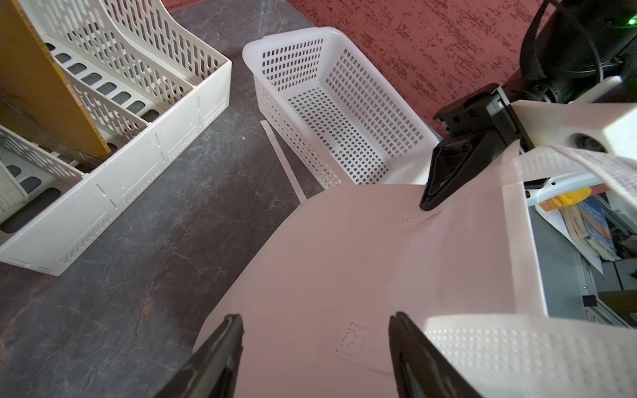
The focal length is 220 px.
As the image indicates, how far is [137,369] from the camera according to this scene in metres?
0.24

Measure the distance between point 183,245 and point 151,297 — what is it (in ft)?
0.21

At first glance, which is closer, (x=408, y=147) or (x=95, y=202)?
(x=95, y=202)

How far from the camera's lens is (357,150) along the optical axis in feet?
1.66

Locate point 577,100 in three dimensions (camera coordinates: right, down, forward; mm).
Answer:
(170, -59, 146)

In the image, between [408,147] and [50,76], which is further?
[408,147]

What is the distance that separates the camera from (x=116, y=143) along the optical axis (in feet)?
1.02

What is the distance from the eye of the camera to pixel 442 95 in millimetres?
677

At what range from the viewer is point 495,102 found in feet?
0.61

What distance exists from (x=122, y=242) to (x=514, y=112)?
438mm

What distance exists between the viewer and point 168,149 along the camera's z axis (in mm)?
312

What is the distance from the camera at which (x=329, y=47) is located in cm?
48.7

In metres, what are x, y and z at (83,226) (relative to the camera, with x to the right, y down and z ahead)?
(-0.250, 0.029, 0.239)

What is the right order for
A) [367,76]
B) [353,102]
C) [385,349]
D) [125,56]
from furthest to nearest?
[353,102]
[367,76]
[125,56]
[385,349]

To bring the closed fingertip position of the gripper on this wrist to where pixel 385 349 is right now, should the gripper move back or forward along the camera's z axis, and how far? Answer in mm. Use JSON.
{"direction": "forward", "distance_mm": 21}

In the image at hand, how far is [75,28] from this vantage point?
0.34m

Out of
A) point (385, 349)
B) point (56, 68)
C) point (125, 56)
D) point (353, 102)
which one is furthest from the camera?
point (353, 102)

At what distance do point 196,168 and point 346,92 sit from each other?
14.32 inches

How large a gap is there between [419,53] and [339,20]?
0.841 feet

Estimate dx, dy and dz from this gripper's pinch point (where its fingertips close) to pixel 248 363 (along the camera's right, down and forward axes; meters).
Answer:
(-0.048, 0.059, 0.062)

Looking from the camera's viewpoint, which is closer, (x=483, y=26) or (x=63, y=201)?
(x=63, y=201)

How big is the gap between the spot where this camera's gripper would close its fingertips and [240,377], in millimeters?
99

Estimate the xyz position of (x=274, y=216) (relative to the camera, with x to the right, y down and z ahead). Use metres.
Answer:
(-0.068, 0.030, 0.371)

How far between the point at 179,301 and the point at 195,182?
157 millimetres

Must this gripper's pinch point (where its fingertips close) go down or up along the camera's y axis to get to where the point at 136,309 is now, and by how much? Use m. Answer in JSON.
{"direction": "down", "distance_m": 0.072}

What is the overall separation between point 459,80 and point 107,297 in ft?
2.80

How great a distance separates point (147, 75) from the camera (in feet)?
1.05
